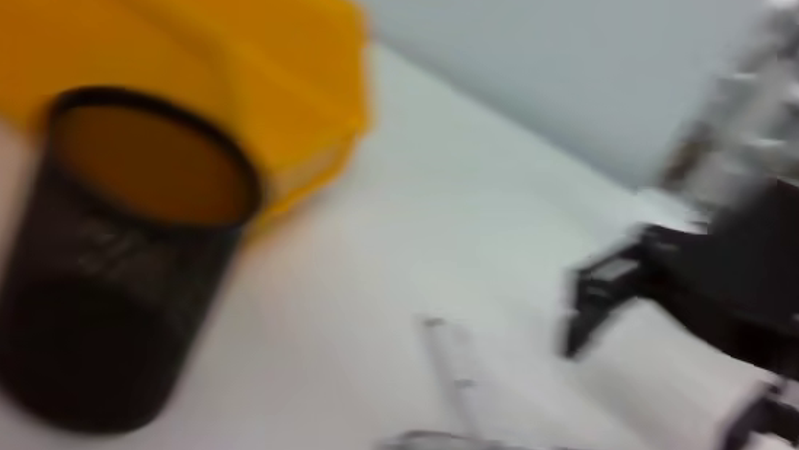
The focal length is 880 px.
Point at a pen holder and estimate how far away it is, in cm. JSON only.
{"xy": [118, 257], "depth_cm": 29.3}
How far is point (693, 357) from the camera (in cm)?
58.7
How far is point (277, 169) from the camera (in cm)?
45.0
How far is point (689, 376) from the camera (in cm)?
56.3
